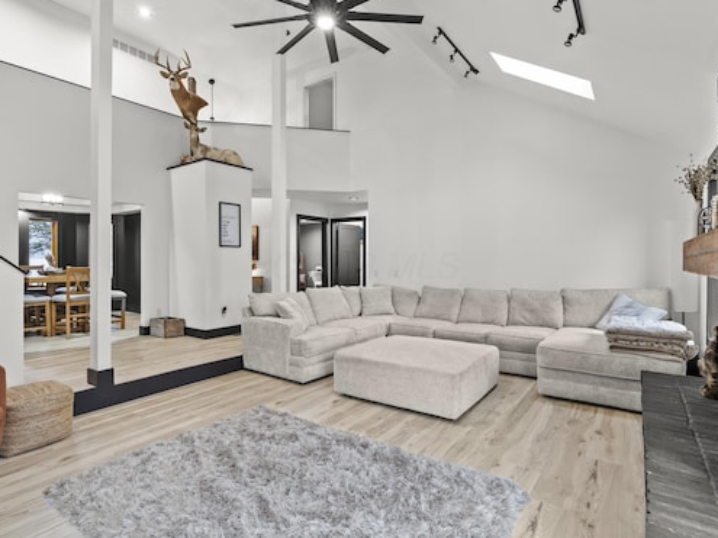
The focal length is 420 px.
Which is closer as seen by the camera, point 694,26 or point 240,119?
point 694,26

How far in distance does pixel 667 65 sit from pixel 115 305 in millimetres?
9250

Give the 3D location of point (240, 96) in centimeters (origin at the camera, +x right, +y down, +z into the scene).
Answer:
(-241, -351, 844)

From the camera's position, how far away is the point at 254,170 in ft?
22.1

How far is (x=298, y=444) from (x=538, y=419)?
1888 millimetres

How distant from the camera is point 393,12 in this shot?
177 inches

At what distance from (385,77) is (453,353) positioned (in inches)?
200

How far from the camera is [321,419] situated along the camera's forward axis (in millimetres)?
3274

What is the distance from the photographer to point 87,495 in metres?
2.21

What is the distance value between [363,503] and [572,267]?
4.40 meters

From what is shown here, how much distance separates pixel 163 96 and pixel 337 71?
9.78ft

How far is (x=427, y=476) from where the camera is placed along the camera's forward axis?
2382 mm

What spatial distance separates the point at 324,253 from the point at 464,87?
441cm

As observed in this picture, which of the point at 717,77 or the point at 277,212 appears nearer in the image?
the point at 717,77

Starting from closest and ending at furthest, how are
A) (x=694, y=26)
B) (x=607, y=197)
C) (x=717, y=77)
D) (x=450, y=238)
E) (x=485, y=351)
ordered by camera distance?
(x=694, y=26), (x=717, y=77), (x=485, y=351), (x=607, y=197), (x=450, y=238)

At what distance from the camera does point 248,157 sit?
6.74m

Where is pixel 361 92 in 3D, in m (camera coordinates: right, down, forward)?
(0.05, -3.07, 7.17)

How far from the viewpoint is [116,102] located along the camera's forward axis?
5631 mm

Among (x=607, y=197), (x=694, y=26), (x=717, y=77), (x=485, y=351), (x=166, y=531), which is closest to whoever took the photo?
(x=166, y=531)

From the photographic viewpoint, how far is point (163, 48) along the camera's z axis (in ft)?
22.5

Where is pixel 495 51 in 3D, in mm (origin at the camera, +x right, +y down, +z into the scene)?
(1459, -2327, 4389)

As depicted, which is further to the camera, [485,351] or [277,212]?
[277,212]

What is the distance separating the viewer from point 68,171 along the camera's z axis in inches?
207
